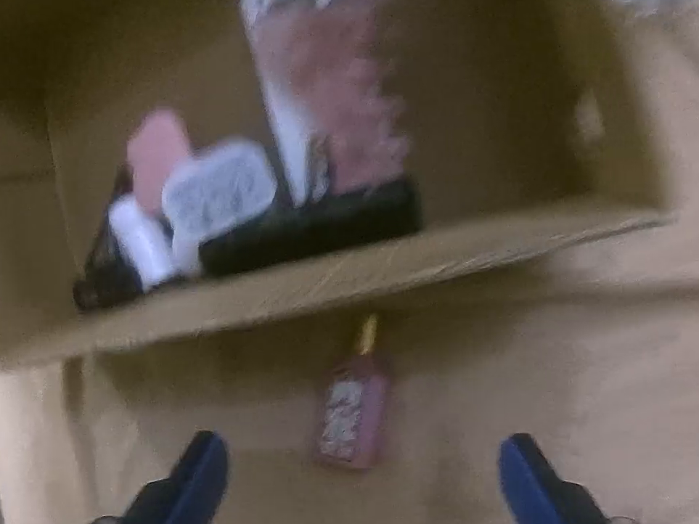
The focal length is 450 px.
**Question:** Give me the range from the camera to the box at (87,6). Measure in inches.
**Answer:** The camera is 6.6 in from the box at (87,6).

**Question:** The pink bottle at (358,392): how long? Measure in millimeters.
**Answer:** Roughly 61 mm at its longest.

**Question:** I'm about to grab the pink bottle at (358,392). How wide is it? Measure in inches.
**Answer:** Around 0.9 in, I'd say.

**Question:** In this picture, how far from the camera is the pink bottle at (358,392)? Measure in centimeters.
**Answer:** The depth is 17.2 cm.

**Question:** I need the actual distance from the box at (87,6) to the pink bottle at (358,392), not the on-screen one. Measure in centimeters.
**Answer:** Somewhere around 25.7 cm.

